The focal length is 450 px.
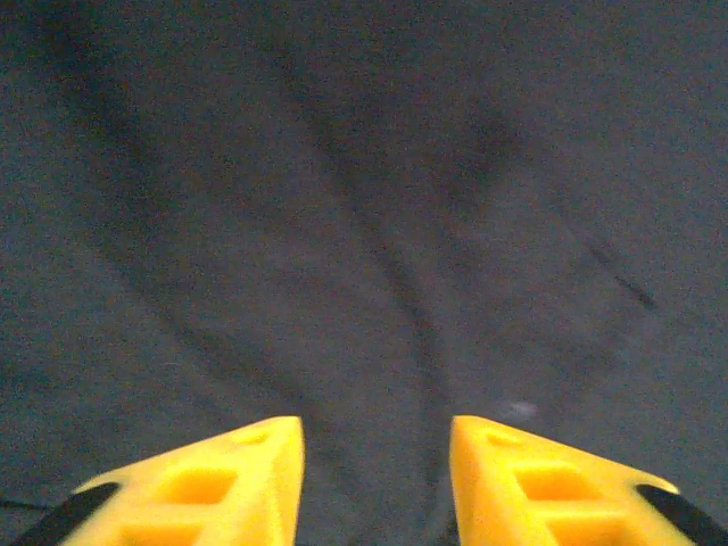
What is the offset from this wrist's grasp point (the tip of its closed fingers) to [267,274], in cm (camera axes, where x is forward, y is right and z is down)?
(4.5, -3.3, -3.5)

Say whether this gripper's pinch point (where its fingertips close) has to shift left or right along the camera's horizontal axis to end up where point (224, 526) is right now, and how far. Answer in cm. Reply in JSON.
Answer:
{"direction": "left", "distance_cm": 1.9}

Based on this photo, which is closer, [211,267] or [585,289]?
[211,267]

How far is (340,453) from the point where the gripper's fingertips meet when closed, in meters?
0.075

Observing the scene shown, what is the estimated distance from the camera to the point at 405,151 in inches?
5.29

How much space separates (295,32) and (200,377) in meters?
0.107

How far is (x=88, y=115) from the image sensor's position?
117 millimetres

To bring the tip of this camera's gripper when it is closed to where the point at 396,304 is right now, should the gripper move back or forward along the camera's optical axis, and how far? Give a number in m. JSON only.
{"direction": "forward", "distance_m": 0.055}

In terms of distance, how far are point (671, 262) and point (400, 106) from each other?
0.380 feet

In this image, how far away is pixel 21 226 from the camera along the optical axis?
4.79 inches

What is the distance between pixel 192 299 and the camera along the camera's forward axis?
0.445 ft

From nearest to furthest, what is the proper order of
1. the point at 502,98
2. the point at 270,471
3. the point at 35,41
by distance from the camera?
1. the point at 270,471
2. the point at 35,41
3. the point at 502,98

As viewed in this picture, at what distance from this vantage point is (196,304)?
0.447 ft

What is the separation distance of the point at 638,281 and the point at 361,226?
0.346 feet

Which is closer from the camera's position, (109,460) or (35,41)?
(35,41)

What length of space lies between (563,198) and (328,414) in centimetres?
10.8

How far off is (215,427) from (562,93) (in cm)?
15.5

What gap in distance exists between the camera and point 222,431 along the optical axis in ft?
0.492

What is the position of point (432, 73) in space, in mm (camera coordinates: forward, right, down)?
(129, 18, -58)

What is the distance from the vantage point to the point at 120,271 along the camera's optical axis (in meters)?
0.130

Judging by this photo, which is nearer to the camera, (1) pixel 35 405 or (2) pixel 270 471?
(2) pixel 270 471

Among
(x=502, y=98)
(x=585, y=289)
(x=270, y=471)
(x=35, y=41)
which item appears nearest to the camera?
(x=270, y=471)

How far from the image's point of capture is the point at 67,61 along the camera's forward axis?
11.3 cm

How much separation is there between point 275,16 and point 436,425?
0.142 m

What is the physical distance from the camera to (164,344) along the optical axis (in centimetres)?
13.8

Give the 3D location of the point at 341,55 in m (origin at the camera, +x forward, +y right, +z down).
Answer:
(0.124, -0.008, -0.061)

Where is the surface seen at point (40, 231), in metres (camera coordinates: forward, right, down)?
(0.123, -0.092, -0.012)
